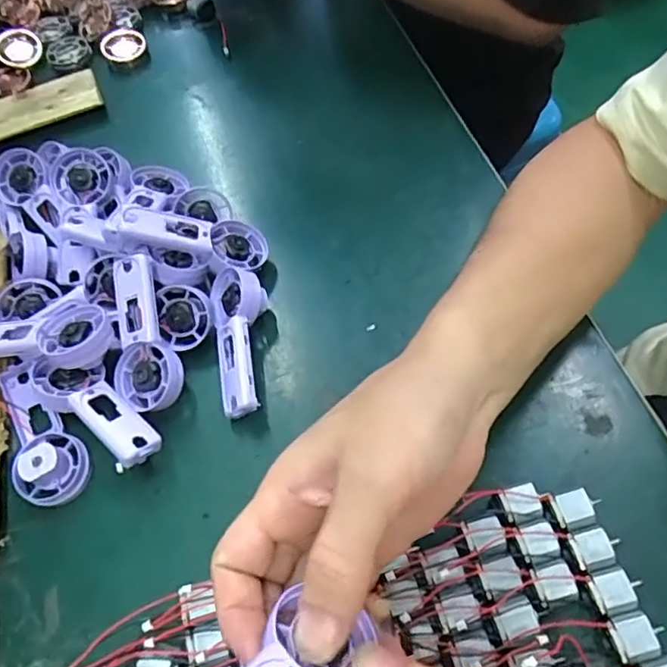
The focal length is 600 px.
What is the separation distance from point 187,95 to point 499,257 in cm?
33.9

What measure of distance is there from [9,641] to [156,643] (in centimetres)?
8.6

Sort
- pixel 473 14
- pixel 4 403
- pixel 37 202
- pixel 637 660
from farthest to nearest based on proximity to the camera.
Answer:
pixel 473 14, pixel 37 202, pixel 4 403, pixel 637 660

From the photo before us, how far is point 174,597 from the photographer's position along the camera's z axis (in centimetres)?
29.9

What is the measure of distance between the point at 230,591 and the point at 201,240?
8.76 inches

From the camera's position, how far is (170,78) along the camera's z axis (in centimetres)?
51.3

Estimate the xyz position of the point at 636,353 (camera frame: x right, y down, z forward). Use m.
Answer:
(0.259, 0.017, 0.505)

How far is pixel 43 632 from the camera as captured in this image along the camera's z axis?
31.5 cm

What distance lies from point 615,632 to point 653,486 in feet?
0.27

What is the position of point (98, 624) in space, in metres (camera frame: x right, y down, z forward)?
(-0.121, 0.149, 0.313)

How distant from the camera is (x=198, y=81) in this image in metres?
0.52

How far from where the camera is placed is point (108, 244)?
381mm

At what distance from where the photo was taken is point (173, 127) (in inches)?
19.06

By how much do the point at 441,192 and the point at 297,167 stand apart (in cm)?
11.3

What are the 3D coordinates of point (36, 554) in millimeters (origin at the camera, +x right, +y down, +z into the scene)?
(-163, 121, 335)

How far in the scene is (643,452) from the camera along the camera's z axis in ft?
1.07

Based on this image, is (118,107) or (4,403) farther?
(118,107)

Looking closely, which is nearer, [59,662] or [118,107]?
[59,662]

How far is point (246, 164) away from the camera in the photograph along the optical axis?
1.530 ft

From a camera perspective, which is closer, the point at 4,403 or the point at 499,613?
the point at 499,613

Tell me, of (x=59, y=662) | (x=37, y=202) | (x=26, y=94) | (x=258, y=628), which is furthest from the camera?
(x=26, y=94)

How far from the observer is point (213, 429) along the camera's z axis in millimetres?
356

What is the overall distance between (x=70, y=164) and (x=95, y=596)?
10.86 inches
